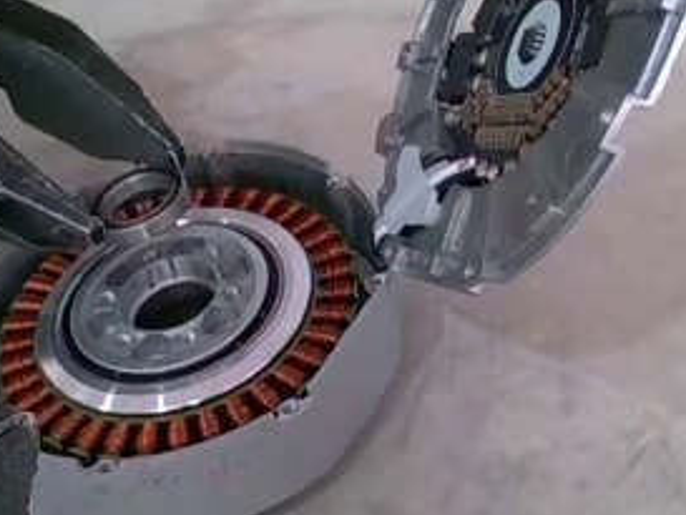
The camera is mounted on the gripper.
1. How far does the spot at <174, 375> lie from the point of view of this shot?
186 mm
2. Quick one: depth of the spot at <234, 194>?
220 mm
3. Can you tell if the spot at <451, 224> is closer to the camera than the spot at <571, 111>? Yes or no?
No
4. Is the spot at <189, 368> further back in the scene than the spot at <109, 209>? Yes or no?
No
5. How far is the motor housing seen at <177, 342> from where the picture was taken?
191 mm
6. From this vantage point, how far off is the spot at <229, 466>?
177 mm
